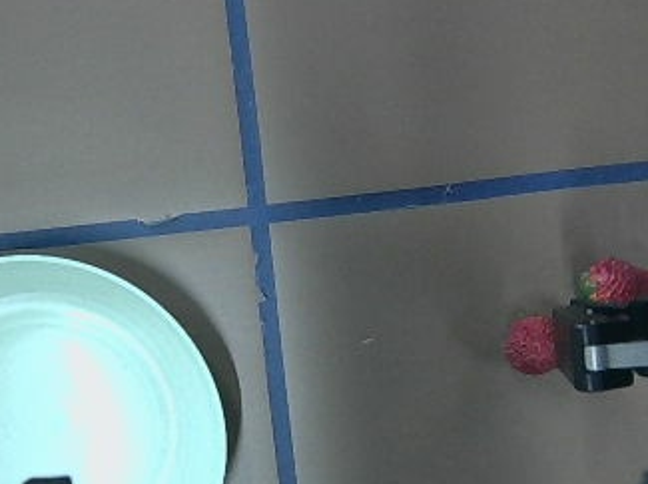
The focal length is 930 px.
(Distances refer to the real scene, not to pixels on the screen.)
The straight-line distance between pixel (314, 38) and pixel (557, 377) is 220 millimeters.
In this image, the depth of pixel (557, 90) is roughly 484 millimeters.
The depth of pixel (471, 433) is 503 millimeters.
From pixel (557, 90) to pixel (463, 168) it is 61 millimeters.
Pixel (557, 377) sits 501 millimeters from the camera.
